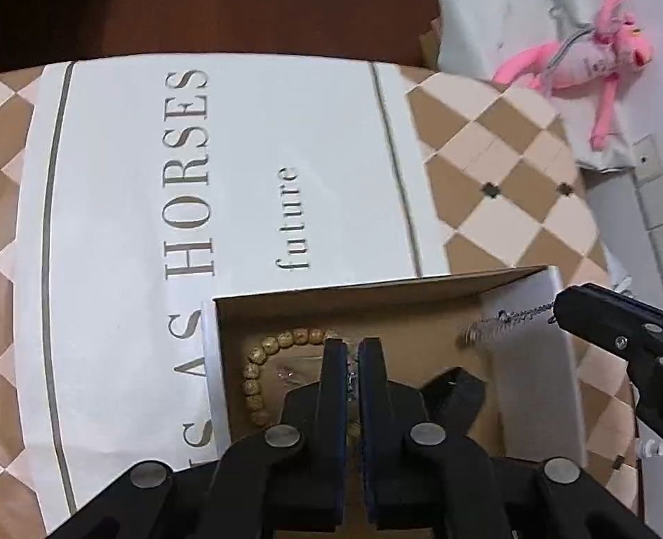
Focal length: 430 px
From where this photo was taken, how far away is pixel [177, 194]? 0.241 meters
What's the distance from my viewpoint to pixel [624, 222]? 0.742 meters
How far off is pixel [258, 284] from whoever took this picture? 0.242 meters
Based on this photo, what's the distance between pixel [258, 284] and pixel [624, 222]? 0.825 meters
Work out how much farther pixel [595, 66] lies from the camera than pixel [46, 323] does. 0.432 meters
quick q: pixel [481, 175] farther from cam than pixel [172, 191]? yes
How far is pixel [177, 194] from pixel [172, 191]? 0.003 meters
